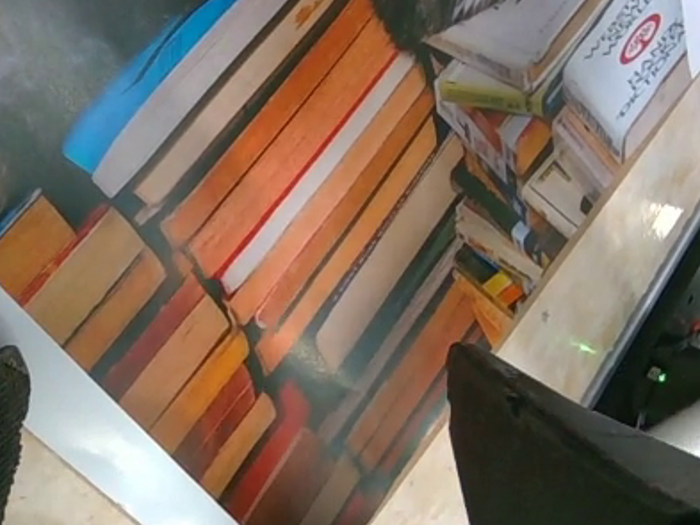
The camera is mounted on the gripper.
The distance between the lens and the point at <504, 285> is 29.3 centimetres.
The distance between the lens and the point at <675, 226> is 42.2 centimetres.
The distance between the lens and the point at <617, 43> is 29.9 centimetres.
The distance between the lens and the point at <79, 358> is 15.5 centimetres.
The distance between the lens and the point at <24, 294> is 14.0 centimetres.
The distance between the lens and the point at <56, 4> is 12.8 centimetres.
